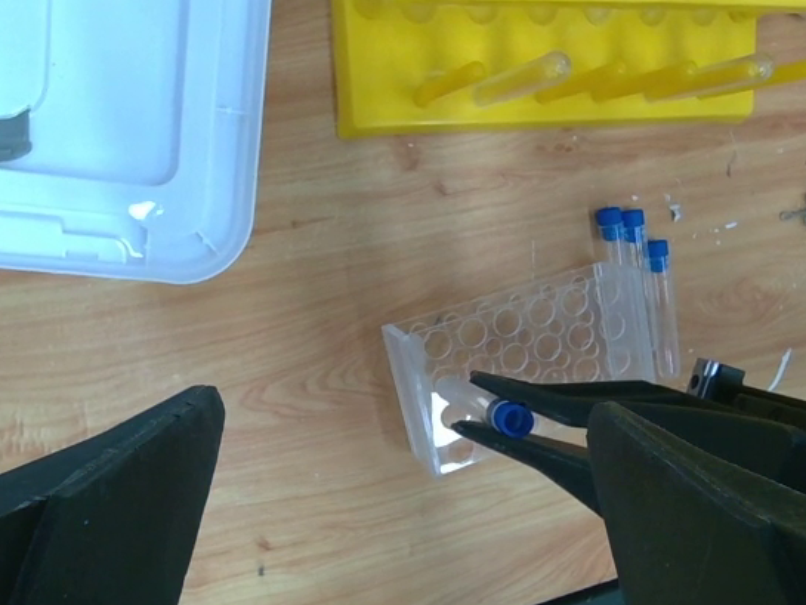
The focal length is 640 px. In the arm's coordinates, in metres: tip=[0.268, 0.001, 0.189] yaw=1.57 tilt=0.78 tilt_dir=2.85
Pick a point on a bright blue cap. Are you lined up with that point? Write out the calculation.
Bright blue cap: pixel (509, 414)
Going straight down, the gripper lands at: (309, 314)
Gap right in the image ~ 0.061 m
Gap up in the image ~ -0.026 m
Image right, in the arm's axes = (cos(yaw), sin(yaw)) = (cos(1.57), sin(1.57)) = (0.001, 1.000)
Image up, in the arm's axes = (-sin(yaw), cos(yaw)) = (-1.000, 0.001)
Move = gap right * image right + gap up * image up = 0.061 * (0.001, 1.000) + (-0.026) * (-1.000, 0.001) = (0.026, 0.061) m
Goal = tip + move = (0.268, 0.001) + (0.026, 0.061) = (0.294, 0.062) m
Distance to move = sqrt(0.026**2 + 0.061**2) = 0.066 m
Lined up (within 0.02 m)? 0.066 >= 0.02, so no
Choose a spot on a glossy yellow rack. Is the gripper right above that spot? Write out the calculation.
Glossy yellow rack: pixel (478, 46)
Going straight down, the gripper lands at: (309, 314)
Gap right in the image ~ 0.079 m
Gap up in the image ~ 0.131 m
Image right, in the arm's axes = (cos(yaw), sin(yaw)) = (cos(1.57), sin(1.57)) = (0.001, 1.000)
Image up, in the arm's axes = (-sin(yaw), cos(yaw)) = (-1.000, 0.001)
Move = gap right * image right + gap up * image up = 0.079 * (0.001, 1.000) + 0.131 * (-1.000, 0.001) = (-0.131, 0.079) m
Goal = tip + move = (0.268, 0.001) + (-0.131, 0.079) = (0.137, 0.080) m
Distance to move = sqrt((-0.131)**2 + 0.079**2) = 0.153 m
Lined up (within 0.02 m)? 0.153 >= 0.02, so no
